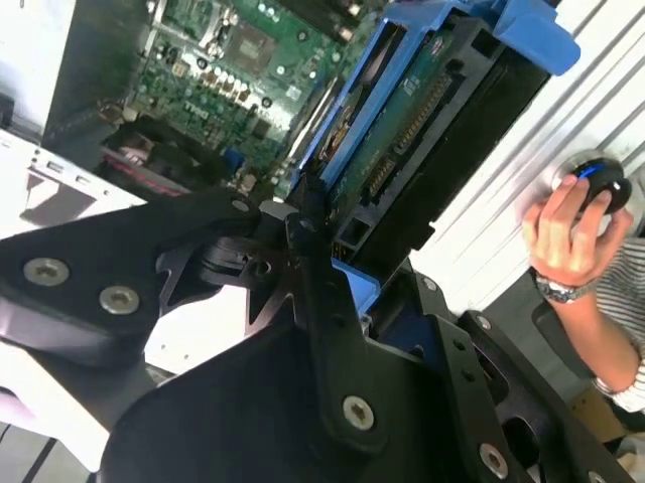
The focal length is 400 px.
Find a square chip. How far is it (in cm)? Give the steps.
Location: (249, 49)
Edges: (230, 38), (271, 59)
Apparent span = √((271 - 230)² + (59 - 38)²) = 46 px
Actual span ≈ 4.3 cm
Depth = focal length · actual span / apparent span = 400 · 4.3 / 46 = 37.4 cm
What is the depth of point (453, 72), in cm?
10.1
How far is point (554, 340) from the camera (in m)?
0.663
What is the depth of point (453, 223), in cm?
51.6
